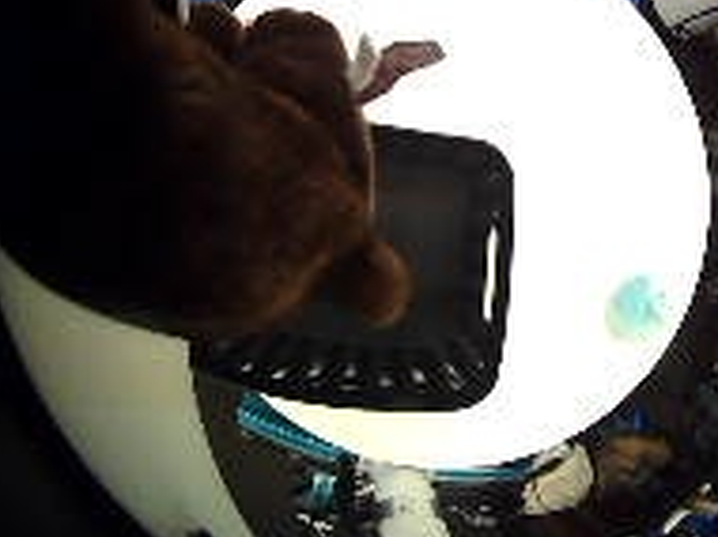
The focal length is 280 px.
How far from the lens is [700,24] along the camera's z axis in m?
0.332

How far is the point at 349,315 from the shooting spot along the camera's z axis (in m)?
0.428

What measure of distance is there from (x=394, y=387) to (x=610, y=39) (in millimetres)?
703

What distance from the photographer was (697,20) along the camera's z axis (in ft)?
1.090

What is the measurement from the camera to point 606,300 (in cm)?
39.1

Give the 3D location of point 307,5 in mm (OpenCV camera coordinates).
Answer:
(-127, -382, 339)

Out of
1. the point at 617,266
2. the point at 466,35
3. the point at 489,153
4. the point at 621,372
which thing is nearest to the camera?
the point at 489,153

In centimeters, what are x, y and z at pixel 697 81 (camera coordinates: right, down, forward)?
(230.6, -108.3, 66.0)

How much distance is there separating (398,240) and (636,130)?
0.496 metres

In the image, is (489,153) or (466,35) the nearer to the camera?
(489,153)

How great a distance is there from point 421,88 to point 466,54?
0.099 m

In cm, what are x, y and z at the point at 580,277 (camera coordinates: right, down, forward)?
(34.8, 4.6, 38.7)

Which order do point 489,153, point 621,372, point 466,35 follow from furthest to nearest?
point 621,372, point 466,35, point 489,153

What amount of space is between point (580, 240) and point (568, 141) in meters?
0.172

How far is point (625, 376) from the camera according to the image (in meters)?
0.421

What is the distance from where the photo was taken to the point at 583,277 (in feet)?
1.268

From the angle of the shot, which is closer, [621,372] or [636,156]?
[636,156]

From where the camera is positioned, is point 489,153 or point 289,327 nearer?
point 489,153

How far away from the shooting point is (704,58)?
0.567 meters

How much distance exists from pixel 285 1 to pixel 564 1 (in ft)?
1.751

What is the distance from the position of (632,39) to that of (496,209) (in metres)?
0.544

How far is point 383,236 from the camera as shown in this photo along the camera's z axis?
39.7 centimetres

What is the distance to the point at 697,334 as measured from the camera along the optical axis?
108.1 cm
